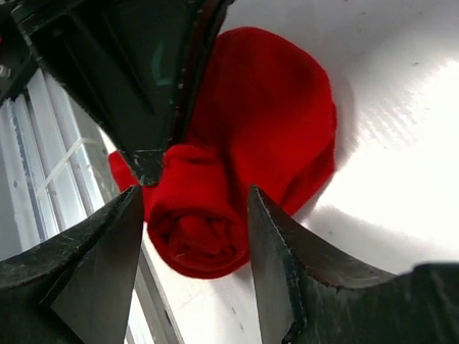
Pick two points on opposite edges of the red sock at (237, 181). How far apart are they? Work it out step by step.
Real span ≈ 10.4 cm
Edge pixels: (191, 277), (302, 50)
Span in pixels = sqrt((302 - 191)^2 + (277 - 50)^2) = 253 px
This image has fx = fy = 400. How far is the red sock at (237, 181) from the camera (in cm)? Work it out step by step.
Depth = focal length * real span / span in pixels = 400 * 10.4 / 253 = 16.4 cm
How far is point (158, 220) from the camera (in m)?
0.151
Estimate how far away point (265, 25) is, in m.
0.199
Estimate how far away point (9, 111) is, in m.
0.344
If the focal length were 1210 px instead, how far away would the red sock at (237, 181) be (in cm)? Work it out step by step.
Depth = focal length * real span / span in pixels = 1210 * 10.4 / 253 = 49.7 cm
